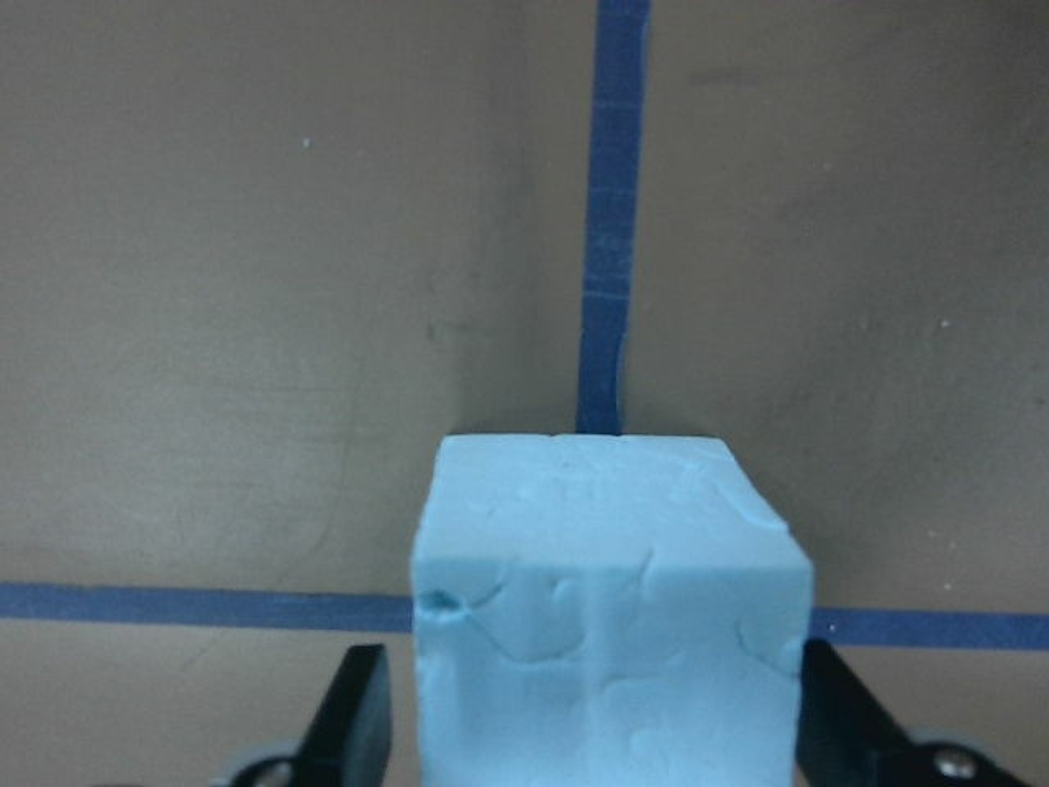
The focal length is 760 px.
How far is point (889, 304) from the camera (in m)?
0.159
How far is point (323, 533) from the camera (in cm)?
17.3
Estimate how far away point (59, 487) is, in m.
0.170
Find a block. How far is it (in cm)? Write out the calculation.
Pixel: (613, 591)
Edge pixels: (415, 610), (808, 610)
Apparent size = 808 - 415 = 393 px
True size ≈ 5.8 cm
Depth = focal length * true size / apparent size = 760 * 5.8 / 393 = 11.2 cm
